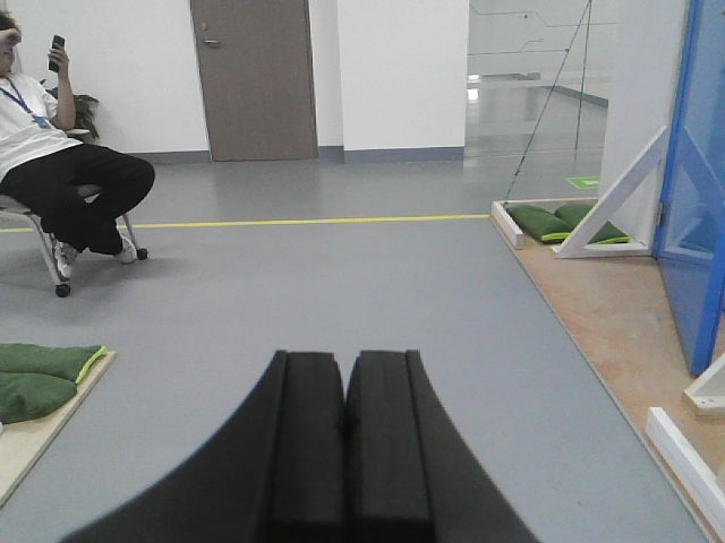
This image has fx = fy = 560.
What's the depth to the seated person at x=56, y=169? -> 227.0 centimeters
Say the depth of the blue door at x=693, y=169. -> 189.1 centimeters
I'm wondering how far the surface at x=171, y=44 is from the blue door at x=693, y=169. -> 379.4 centimeters
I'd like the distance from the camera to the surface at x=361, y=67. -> 419.3 centimeters
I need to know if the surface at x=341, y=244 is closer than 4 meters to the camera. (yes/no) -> yes
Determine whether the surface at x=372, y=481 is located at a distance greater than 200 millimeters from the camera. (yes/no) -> no
